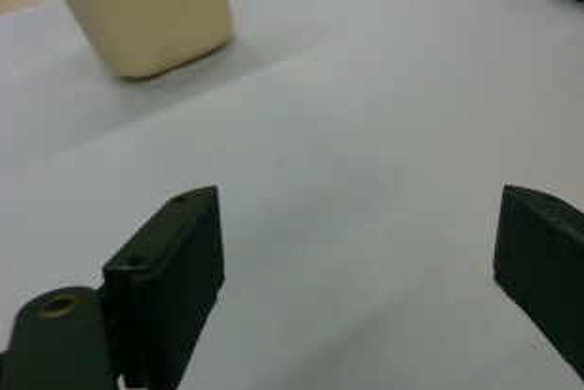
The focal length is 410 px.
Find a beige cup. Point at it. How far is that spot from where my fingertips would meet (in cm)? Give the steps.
Where the fingertips would meet: pixel (359, 210), depth ≈ 11.4 cm
Beige cup: pixel (147, 2), depth ≈ 21.2 cm
Forward = object depth - fingertip depth = 21.2 - 11.4 = 9.8 cm
Right of the fingertips ≈ -10.1 cm
Down from the fingertips ≈ -10.1 cm
Straight-line distance = √(forward² + right² + down²) = √(9.8² + (-10.1)² + (-10.1)²) = 17.3 cm
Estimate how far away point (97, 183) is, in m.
0.198
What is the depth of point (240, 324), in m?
0.150
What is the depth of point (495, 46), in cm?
24.6
